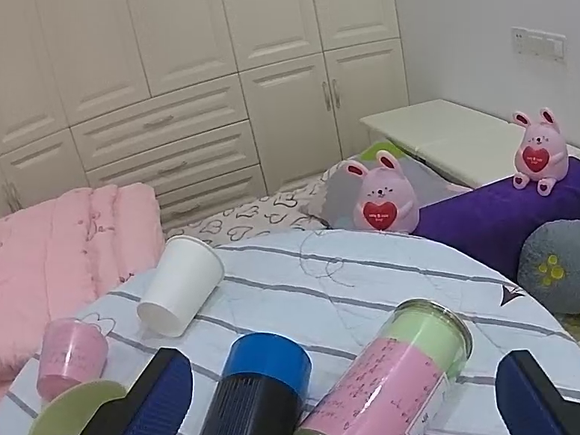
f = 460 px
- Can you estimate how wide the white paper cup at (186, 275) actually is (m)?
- Approx. 0.058 meters.
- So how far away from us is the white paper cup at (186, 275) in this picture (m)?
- Approx. 0.435 meters.
